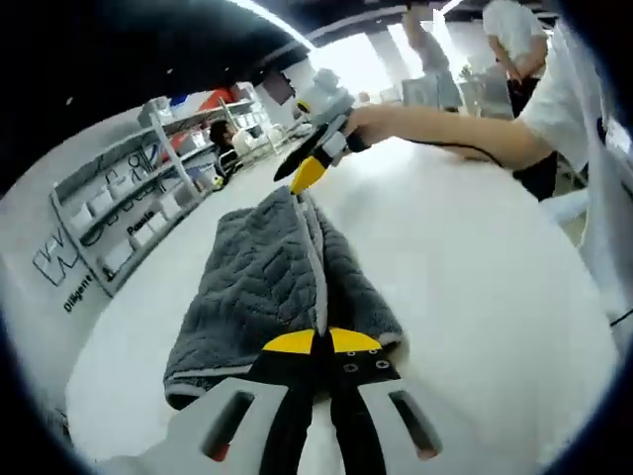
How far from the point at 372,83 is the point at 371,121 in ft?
19.327

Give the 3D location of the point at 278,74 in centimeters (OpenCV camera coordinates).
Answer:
(-39.6, -158.4, 155.8)

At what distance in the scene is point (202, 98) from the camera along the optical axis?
10.843 ft

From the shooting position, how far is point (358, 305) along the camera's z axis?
0.137m

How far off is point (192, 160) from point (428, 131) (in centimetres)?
369.7

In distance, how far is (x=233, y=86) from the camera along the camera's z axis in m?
4.147

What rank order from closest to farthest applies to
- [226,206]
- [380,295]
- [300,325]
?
[300,325] → [380,295] → [226,206]

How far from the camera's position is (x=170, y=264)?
0.447 metres

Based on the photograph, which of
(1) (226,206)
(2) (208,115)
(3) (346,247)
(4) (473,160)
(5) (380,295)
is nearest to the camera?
(5) (380,295)

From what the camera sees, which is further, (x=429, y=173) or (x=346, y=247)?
(x=429, y=173)

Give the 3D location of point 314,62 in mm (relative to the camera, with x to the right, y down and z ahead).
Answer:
(-141, -4961, 4414)

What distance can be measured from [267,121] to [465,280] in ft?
18.812

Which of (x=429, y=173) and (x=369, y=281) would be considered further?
(x=429, y=173)

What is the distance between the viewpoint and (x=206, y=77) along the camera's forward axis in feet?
9.513

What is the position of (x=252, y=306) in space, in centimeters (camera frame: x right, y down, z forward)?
(-5.0, 5.2, 14.5)

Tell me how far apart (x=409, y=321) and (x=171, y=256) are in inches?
24.68

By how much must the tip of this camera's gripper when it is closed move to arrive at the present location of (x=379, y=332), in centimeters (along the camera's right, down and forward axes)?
(4.0, 0.8, -0.9)

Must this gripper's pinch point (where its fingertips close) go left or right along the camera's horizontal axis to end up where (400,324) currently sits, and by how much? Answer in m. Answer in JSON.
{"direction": "right", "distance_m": 0.058}

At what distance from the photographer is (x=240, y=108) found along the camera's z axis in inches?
157.35

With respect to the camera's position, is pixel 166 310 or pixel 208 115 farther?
pixel 208 115

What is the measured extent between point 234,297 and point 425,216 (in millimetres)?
200

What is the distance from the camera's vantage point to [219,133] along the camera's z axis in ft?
5.480

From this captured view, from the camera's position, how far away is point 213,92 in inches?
142.16

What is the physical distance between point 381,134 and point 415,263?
22.3 cm

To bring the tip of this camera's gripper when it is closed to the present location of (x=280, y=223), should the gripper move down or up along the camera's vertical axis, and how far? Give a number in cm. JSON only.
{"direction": "up", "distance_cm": 6.7}

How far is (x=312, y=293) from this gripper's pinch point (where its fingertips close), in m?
0.021

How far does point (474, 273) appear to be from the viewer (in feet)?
0.411
